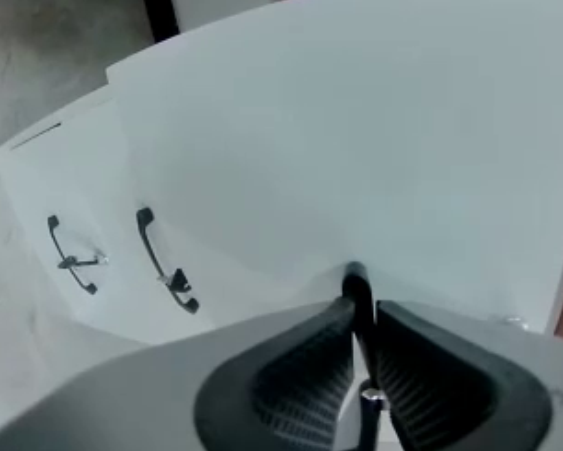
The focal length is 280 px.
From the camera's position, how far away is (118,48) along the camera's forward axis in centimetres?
58.6

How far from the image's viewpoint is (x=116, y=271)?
0.331m

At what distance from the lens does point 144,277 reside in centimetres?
31.0

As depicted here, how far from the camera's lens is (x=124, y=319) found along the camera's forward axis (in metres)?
0.404

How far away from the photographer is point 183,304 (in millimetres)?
289

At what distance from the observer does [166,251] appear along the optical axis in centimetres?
25.4

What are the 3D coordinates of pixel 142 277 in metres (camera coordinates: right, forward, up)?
(-0.152, 0.311, -0.059)

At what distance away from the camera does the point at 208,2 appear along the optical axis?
0.587 m

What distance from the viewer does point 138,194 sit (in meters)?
0.241

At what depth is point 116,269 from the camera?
12.93 inches
